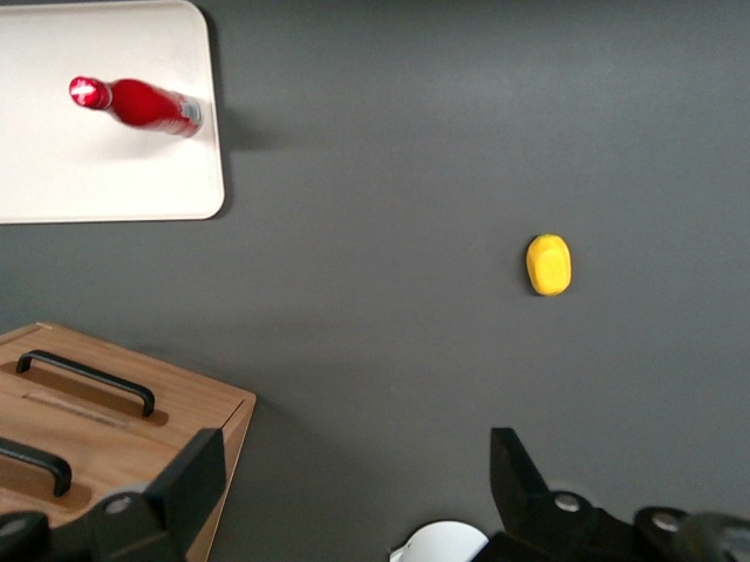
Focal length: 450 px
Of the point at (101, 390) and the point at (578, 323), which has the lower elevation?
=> It's the point at (578, 323).
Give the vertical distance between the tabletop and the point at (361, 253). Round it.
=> Its height is 0.00 m.
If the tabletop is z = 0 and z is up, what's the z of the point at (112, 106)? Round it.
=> Its height is 0.16 m.
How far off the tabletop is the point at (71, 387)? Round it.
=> Its height is 0.13 m.
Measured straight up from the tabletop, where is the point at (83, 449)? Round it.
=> It's 0.21 m up.
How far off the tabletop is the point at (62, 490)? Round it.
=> Its height is 0.28 m.
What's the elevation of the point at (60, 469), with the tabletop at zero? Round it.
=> Its height is 0.28 m.
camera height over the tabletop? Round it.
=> The camera is at 0.60 m.
